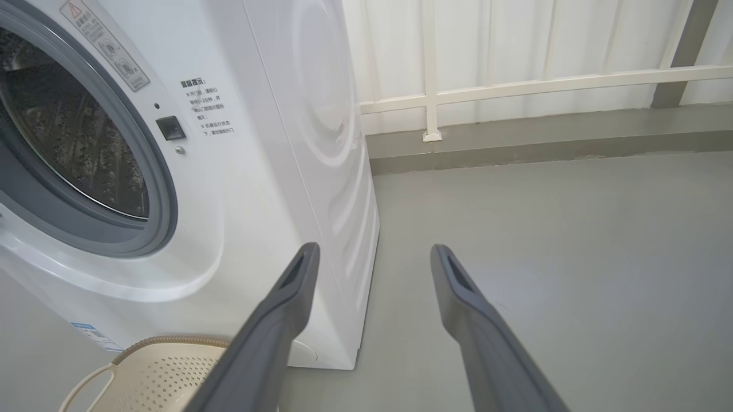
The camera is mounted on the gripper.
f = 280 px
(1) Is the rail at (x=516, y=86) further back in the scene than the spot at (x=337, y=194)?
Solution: yes
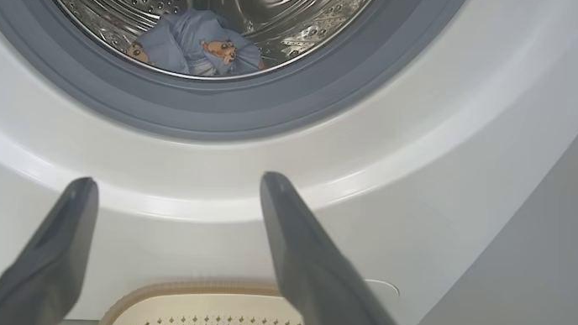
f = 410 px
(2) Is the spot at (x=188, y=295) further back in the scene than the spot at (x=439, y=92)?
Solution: yes
